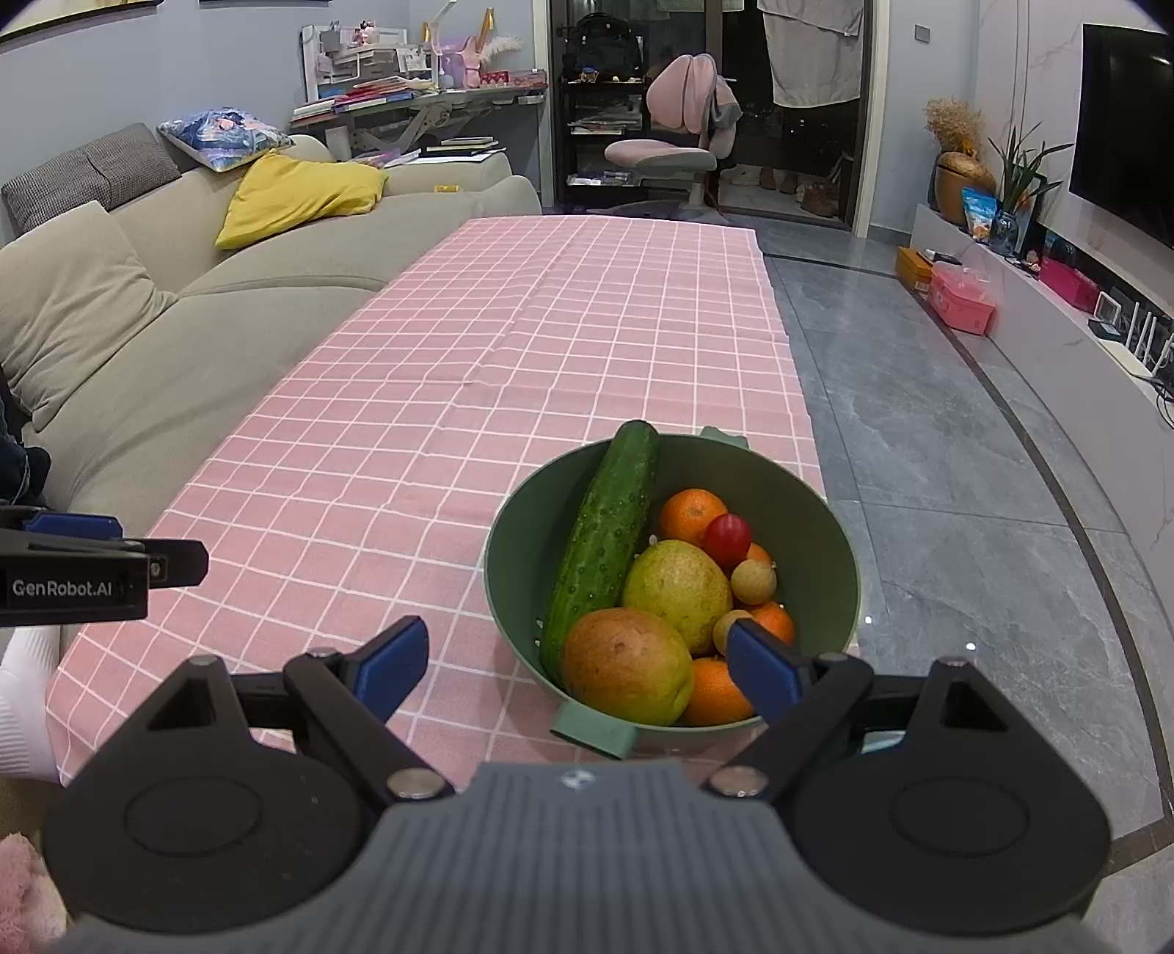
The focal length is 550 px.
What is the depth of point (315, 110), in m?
1.501
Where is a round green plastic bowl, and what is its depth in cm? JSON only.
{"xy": [822, 514], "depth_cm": 29.8}
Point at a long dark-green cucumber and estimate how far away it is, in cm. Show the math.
Location: (606, 540)
Edges: (565, 546), (629, 567)
Span in pixels = sqrt((629 - 565)**2 + (567 - 546)**2) = 67 px
Actual span ~ 3.8 cm
Depth = focal length * actual span / span in pixels = 550 * 3.8 / 67 = 31.2 cm
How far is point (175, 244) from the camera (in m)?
0.988
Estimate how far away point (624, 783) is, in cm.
5.7
